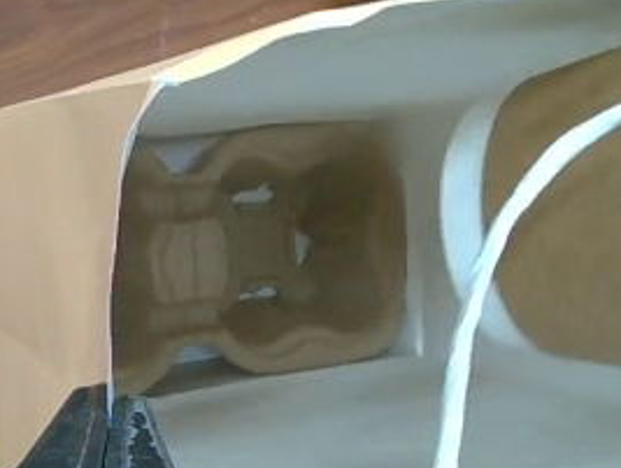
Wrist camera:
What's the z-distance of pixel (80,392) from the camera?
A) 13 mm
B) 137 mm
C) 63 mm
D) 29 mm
B)
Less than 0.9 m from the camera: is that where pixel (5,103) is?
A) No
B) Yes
B)
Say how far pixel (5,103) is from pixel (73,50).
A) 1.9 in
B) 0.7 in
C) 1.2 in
A)
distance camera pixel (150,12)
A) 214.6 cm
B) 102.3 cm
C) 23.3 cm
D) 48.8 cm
D)
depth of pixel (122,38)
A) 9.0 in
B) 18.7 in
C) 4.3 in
B)
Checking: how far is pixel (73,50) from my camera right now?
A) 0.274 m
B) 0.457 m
B)
